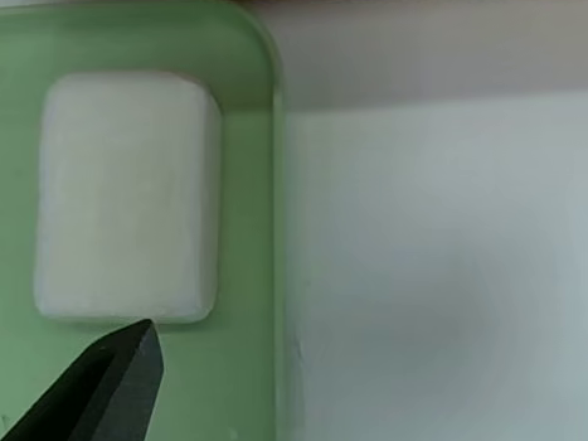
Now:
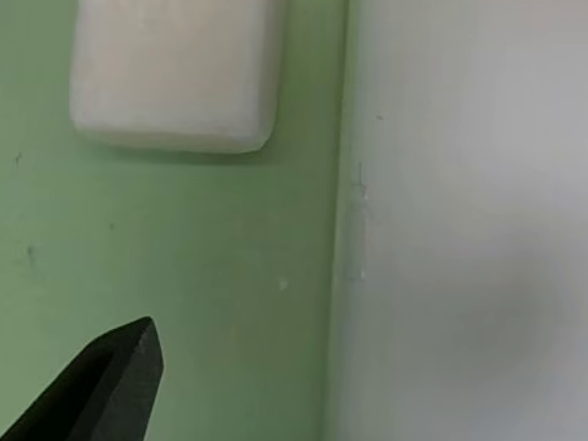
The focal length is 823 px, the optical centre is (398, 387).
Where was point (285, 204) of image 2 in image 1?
[231, 360]
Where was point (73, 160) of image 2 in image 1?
[40, 334]
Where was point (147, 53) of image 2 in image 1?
[101, 248]
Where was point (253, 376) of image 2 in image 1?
out of view
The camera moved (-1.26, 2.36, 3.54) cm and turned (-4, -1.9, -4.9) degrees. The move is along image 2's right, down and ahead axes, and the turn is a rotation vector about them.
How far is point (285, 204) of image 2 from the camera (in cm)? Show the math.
Match in image 1: (231, 360)
Lens distortion: small
Without the rotation = (231, 360) rotated by (4, 1.9, 4.9) degrees = (264, 290)
Shift in y = 290 - 204 = 86 px
Pixels from centre = 290 - 387 = -97 px
Depth = (focal length * move down - pixels from centre * move ahead) / shift = (823 * 2.36 - (-97) * 3.54) / 86 = (1942.28 - (-343.38)) / 86 = 2285.66 / 86 = 26.6 cm
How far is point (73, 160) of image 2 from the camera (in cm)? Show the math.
Match in image 1: (40, 334)
Lens distortion: small
Without the rotation = (40, 334) rotated by (4, 1.9, 4.9) degrees = (77, 248)
Shift in y = 248 - 160 = 88 px
Pixels from centre = 248 - 387 = -139 px
Depth = (focal length * move down - pixels from centre * move ahead) / shift = (823 * 2.36 - (-139) * 3.54) / 88 = (1942.28 - (-492.06)) / 88 = 2434.34 / 88 = 27.7 cm
